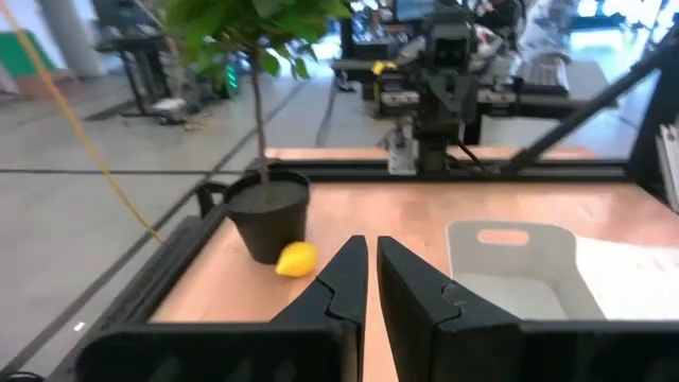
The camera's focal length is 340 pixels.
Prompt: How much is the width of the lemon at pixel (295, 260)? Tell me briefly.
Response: My estimate is 4.8 centimeters.

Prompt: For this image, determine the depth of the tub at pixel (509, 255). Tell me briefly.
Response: That's 41.3 centimeters.

